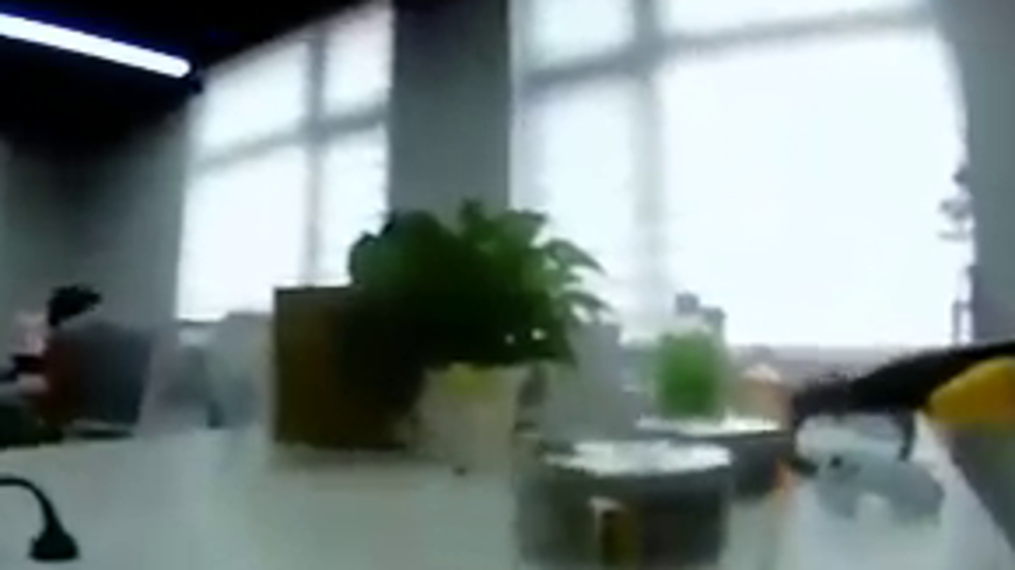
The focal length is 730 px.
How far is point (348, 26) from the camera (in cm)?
345.7
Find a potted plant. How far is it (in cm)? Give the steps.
Position in the image: (470, 302)
Edge pixels: (396, 403), (524, 211)
Span in the image = √((524 − 396)² + (403 − 211)²) = 231 px
Physical span ≈ 33.6 cm
Depth = focal length × physical span ÷ span in the image = 730 × 33.6 ÷ 231 = 106.2 cm
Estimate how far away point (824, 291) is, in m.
2.197
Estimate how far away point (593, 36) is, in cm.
267.3
